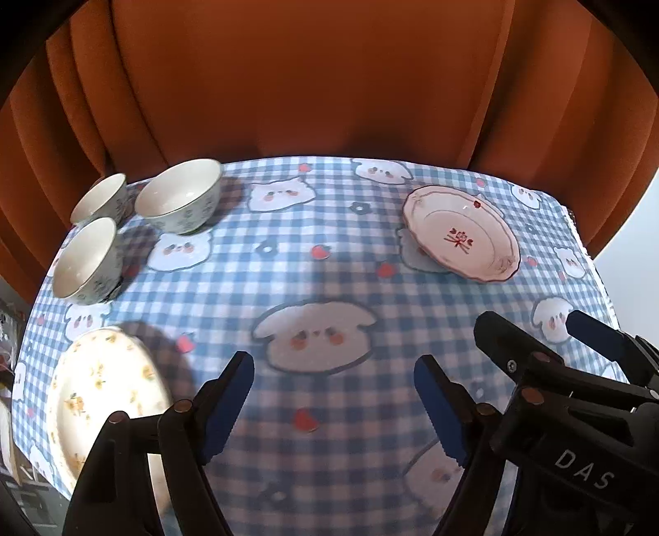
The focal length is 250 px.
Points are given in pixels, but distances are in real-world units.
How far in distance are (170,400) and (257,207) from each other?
0.27 m

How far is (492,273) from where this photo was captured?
26.4 centimetres

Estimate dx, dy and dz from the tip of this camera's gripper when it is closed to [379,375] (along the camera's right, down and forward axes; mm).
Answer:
(44, 45, 91)

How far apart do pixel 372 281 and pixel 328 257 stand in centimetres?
5.7

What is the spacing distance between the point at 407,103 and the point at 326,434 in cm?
46.0

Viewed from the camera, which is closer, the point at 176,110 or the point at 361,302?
the point at 361,302

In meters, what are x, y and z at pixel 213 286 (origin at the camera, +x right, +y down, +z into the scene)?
(-0.132, -0.002, 0.263)

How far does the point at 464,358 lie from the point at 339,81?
409 millimetres

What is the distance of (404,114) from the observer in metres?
0.34

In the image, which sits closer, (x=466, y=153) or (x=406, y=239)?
(x=406, y=239)

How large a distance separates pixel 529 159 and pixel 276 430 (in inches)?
25.84

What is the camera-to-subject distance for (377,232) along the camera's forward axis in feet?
1.05

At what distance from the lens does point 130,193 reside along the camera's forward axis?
0.36 metres

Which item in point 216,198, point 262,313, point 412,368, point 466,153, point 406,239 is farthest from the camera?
point 466,153

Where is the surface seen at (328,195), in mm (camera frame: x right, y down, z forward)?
(-5, -138, 359)

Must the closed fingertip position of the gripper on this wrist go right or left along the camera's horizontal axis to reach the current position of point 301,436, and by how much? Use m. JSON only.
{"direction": "left", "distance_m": 0.026}

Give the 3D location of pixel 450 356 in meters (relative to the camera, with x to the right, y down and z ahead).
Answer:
(0.121, 0.070, 0.233)

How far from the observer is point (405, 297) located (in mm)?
269

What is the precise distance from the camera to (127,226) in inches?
12.44

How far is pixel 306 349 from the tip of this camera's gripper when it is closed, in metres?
0.11

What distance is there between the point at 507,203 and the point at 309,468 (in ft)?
1.75

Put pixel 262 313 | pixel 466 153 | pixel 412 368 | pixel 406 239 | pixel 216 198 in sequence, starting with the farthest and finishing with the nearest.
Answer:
pixel 466 153, pixel 406 239, pixel 216 198, pixel 262 313, pixel 412 368

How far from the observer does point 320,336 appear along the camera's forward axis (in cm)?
24.0

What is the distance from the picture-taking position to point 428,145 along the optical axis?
0.39m

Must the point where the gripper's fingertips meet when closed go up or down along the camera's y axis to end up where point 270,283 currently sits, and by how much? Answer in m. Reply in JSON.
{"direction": "up", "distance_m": 0.041}

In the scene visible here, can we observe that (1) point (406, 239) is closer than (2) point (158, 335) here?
No

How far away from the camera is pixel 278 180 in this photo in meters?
0.38
